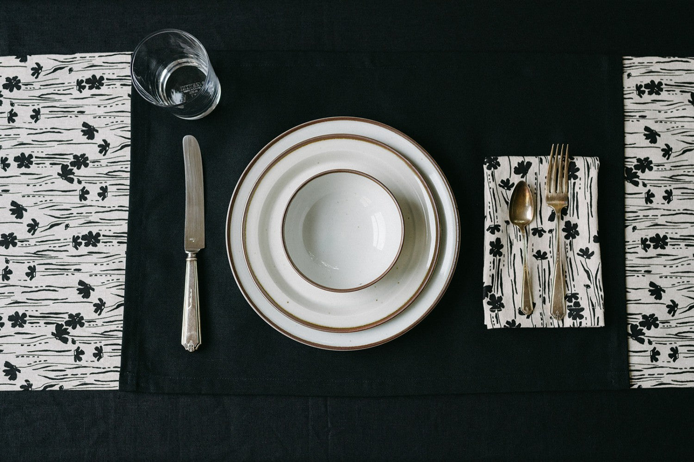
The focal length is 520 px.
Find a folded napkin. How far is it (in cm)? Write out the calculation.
Location: (542, 245)
Edges: (536, 158), (546, 326)
Size in pixels = √((546 − 536)² + (326 − 158)²) = 168 px
Real size ≈ 19.0 cm
Depth = focal length × real size / size in pixels = 520 × 19.0 / 168 = 58.8 cm
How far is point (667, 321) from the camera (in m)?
0.593
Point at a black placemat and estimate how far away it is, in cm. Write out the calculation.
Location: (454, 139)
Edges: (127, 271), (620, 173)
Size in pixels = √((620 − 127)² + (271 − 173)²) = 503 px
Real size ≈ 58.5 cm
Depth = focal length × real size / size in pixels = 520 × 58.5 / 503 = 60.5 cm
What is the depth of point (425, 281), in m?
0.553
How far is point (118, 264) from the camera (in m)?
0.607
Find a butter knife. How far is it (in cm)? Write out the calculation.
Location: (193, 241)
Edges: (191, 349), (193, 137)
Size in pixels = √((193 − 191)² + (349 − 137)²) = 212 px
Real size ≈ 24.3 cm
Depth = focal length × real size / size in pixels = 520 × 24.3 / 212 = 59.6 cm
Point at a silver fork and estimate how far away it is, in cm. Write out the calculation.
Location: (557, 204)
Edges: (557, 144), (559, 318)
Size in pixels = √((559 − 557)² + (318 − 144)²) = 174 px
Real size ≈ 19.5 cm
Depth = focal length × real size / size in pixels = 520 × 19.5 / 174 = 58.3 cm
